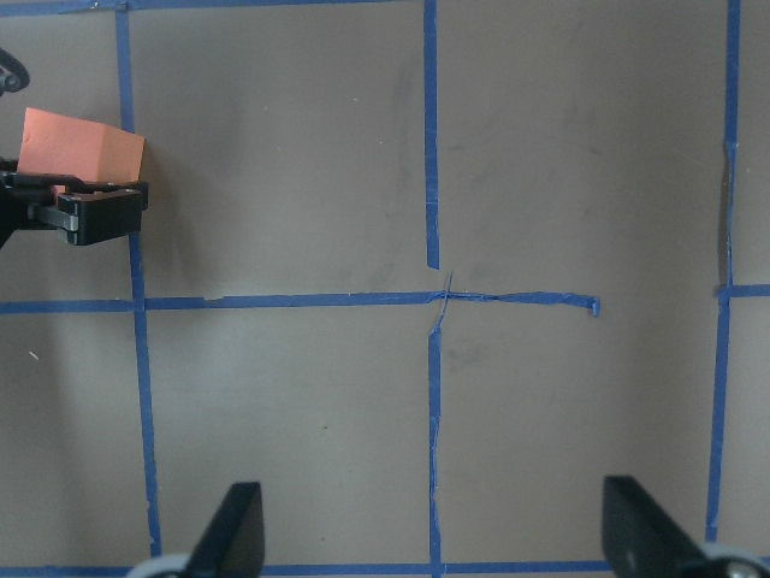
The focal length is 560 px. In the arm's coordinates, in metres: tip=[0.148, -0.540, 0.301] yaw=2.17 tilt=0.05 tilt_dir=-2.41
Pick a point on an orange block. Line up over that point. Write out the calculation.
Orange block: at (60, 145)
Where the gripper would land: (408, 341)
Gap right in the image ≈ -0.240 m
Gap up in the image ≈ 0.152 m
Image right, in the arm's axes = (cos(yaw), sin(yaw)) = (cos(2.17), sin(2.17)) = (-0.564, 0.826)
Image up, in the arm's axes = (-sin(yaw), cos(yaw)) = (-0.826, -0.564)
Move = gap right × image right + gap up × image up = -0.240 × (-0.564, 0.826) + 0.152 × (-0.826, -0.564) = (0.010, -0.284) m
Target = tip + move = (0.148, -0.540) + (0.010, -0.284) = (0.158, -0.824) m
Distance to move = √(0.010² + (-0.284)²) = 0.284 m
Lined up to begin with (within 0.02 m)? 0.284 ≥ 0.02, so no
